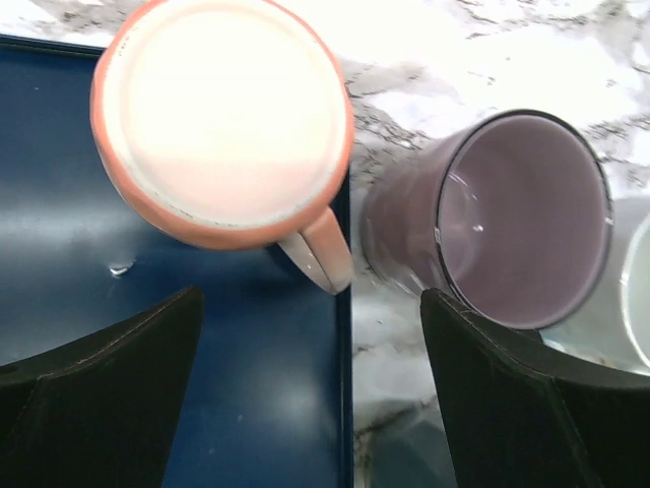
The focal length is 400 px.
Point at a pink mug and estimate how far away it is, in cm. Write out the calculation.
Position in the image: (221, 122)
Edge pixels: (98, 146), (350, 146)
Size in the image = 350 - 98 = 252 px
True size: about 7.6 cm
Distance from the camera = focal length * true size / size in the image = 400 * 7.6 / 252 = 12.1 cm
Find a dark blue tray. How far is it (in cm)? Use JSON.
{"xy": [267, 414], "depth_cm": 21.6}
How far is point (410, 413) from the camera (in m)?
0.239
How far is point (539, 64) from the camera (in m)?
0.263
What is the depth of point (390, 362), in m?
0.239
